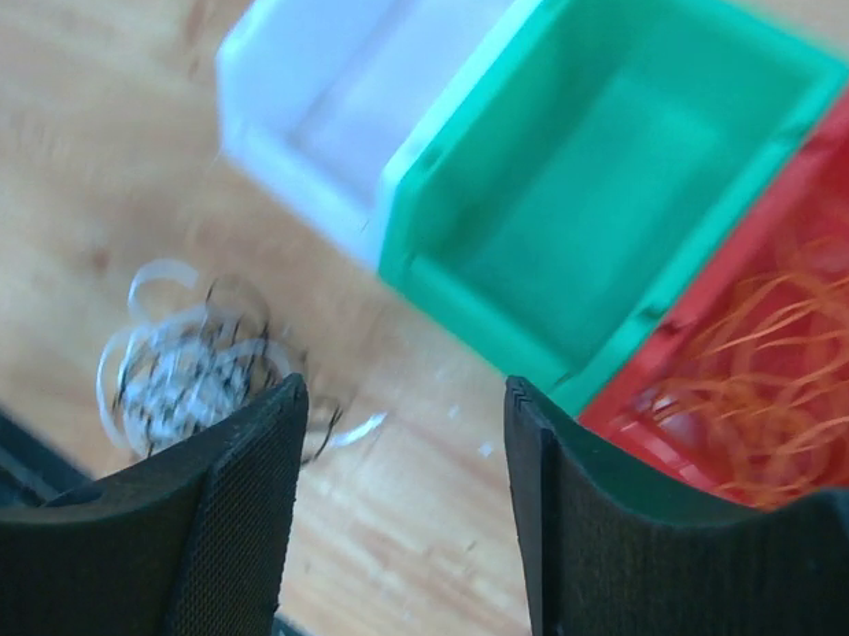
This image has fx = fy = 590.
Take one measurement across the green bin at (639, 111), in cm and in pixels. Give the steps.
Actual span ≈ 12.0 cm
Edge pixels: (488, 70), (713, 249)
Span in the image = √((713 - 488)² + (249 - 70)²) = 288 px
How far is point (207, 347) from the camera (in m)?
0.324
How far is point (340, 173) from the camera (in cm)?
35.1
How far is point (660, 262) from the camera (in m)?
0.301
